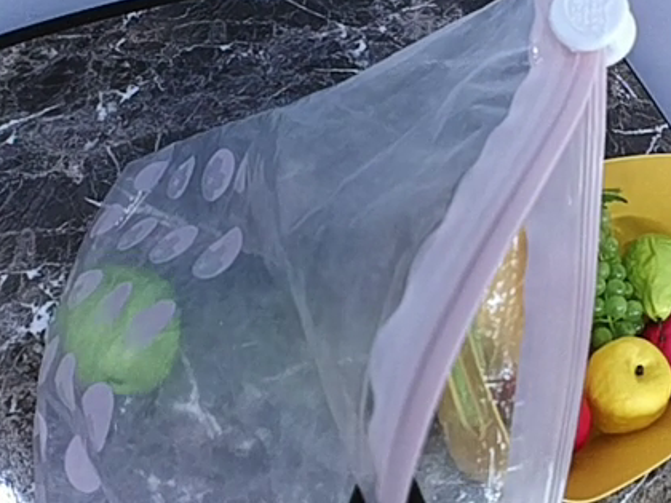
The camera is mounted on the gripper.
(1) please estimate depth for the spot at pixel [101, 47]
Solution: It's about 16.6 in away.
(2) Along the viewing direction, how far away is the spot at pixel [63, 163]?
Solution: 14.9 in.
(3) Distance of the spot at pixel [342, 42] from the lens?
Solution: The depth is 19.3 in.
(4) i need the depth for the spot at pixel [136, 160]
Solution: Around 15.6 in.
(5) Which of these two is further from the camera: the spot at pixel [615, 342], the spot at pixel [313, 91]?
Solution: The spot at pixel [313, 91] is the more distant one.
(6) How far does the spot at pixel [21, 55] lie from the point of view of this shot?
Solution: Maybe 15.6 in.
